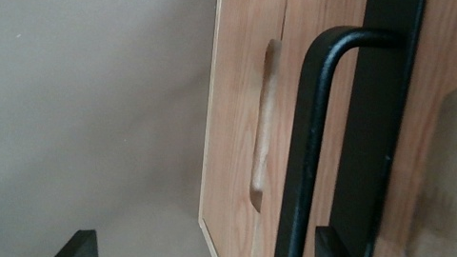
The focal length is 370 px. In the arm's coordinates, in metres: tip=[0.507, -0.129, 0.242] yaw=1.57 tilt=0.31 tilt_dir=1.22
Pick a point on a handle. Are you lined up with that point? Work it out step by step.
Handle: pixel (306, 168)
Going straight down, the gripper lands at: (152, 92)
Gap right in the image ≈ 0.033 m
Gap up in the image ≈ 0.032 m (measured in the arm's xy plane; from this camera angle, the point appears below the landing spot)
Image right, in the arm's axes = (cos(yaw), sin(yaw)) = (cos(1.57), sin(1.57)) = (0.001, 1.000)
Image up, in the arm's axes = (-sin(yaw), cos(yaw)) = (-1.000, 0.001)
Move = gap right * image right + gap up * image up = 0.033 * (0.001, 1.000) + 0.032 * (-1.000, 0.001) = (-0.032, 0.033) m
Goal = tip + move = (0.507, -0.129) + (-0.032, 0.033) = (0.475, -0.096) m
Length of the move = sqrt((-0.032)^2 + 0.033^2) = 0.046 m
Lined up (within 0.02 m)? 0.046 >= 0.02, so no
